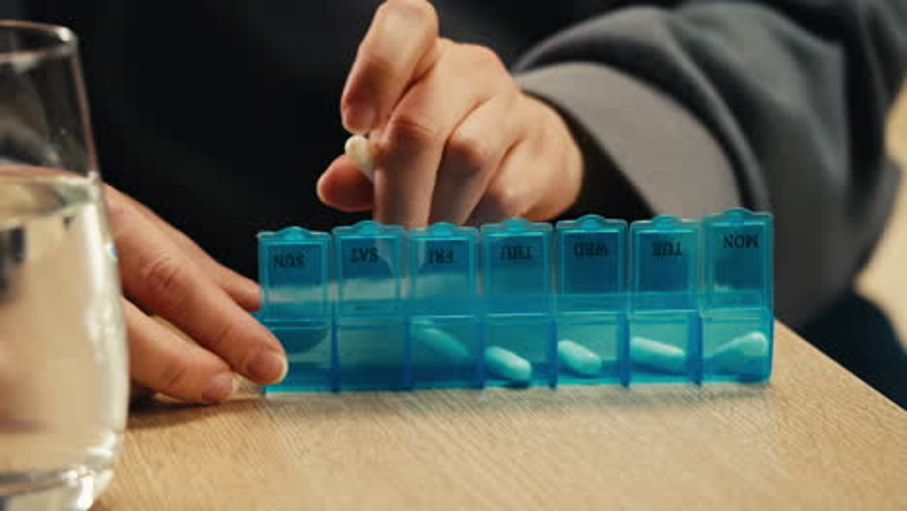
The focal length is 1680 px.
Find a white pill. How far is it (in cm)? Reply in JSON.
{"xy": [442, 345], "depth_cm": 48.2}
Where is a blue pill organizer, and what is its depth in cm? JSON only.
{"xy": [520, 302], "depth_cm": 48.4}
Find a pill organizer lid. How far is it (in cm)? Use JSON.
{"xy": [739, 260], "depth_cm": 48.6}
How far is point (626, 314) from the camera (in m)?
0.48
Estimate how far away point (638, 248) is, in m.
0.48
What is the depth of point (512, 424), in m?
0.46
